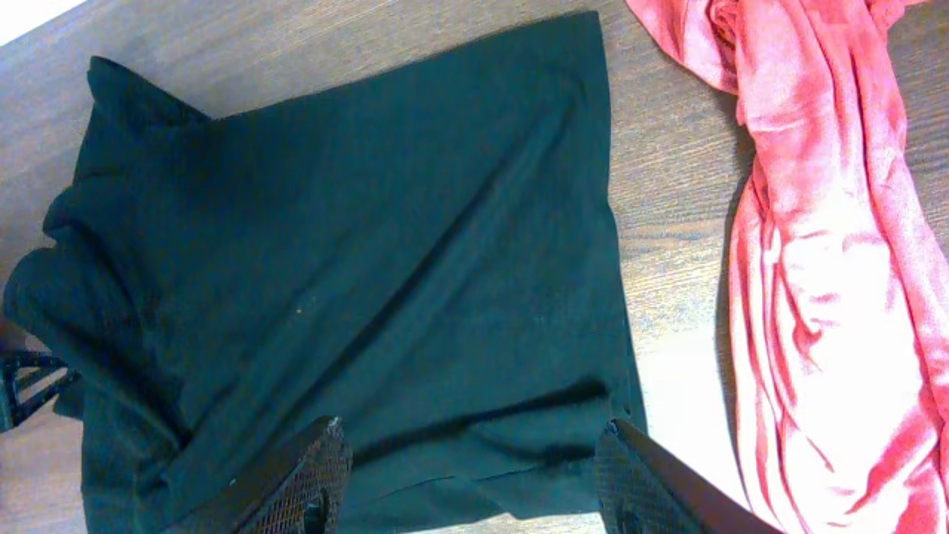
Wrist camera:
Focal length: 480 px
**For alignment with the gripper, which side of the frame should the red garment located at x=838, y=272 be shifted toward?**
left

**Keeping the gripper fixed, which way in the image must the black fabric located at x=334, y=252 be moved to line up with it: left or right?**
right

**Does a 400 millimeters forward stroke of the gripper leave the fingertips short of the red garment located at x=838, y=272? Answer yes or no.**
No

